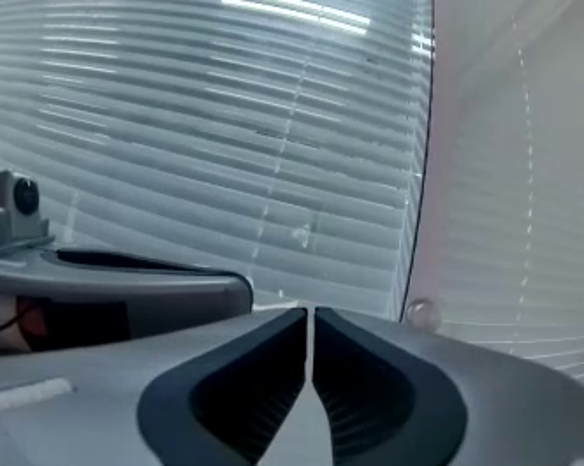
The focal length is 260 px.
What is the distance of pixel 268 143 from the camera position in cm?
25.5

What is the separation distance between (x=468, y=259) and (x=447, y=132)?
0.459 feet

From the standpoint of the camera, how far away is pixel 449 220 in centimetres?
24.8

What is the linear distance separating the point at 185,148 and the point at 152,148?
0.04m

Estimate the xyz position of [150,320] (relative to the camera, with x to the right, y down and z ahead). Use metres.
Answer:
(-0.050, 0.032, 0.090)

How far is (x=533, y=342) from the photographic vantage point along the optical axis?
252mm

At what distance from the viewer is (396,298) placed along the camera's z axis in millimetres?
249

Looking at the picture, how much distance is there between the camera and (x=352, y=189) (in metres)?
0.26

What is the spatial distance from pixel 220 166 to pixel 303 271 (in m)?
0.13

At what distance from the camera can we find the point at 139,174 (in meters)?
0.25

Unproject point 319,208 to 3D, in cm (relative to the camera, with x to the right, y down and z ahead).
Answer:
(2.6, -2.3, 25.6)

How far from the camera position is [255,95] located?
25.4 cm

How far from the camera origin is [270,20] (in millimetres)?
255

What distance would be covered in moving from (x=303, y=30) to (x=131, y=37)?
0.22 metres

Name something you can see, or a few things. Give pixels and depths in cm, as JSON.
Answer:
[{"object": "blinds", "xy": [219, 83], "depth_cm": 25.2}]
